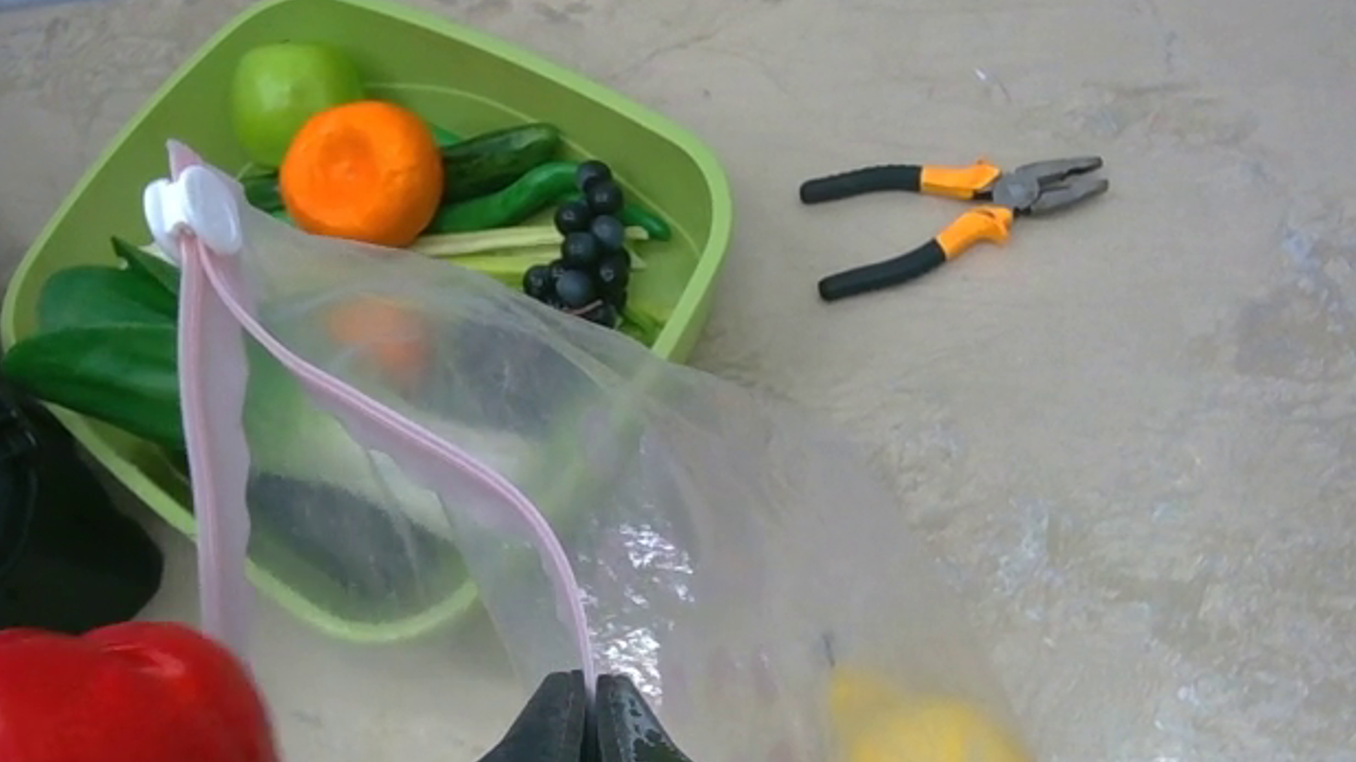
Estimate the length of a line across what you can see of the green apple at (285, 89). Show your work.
Actual size ≈ 7.3 cm
Opposite edges: (235, 129), (337, 49)
Size in pixels = √((337 - 235)² + (129 - 49)²) = 130 px
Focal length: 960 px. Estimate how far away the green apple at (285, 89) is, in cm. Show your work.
Distance = focal length · actual size / size in pixels = 960 · 7.3 / 130 = 53.9 cm
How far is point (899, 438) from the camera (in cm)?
44.1
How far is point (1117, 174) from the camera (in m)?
0.459
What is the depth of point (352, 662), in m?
0.472
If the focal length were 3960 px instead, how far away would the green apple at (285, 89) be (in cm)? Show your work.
Distance = focal length · actual size / size in pixels = 3960 · 7.3 / 130 = 222.4 cm
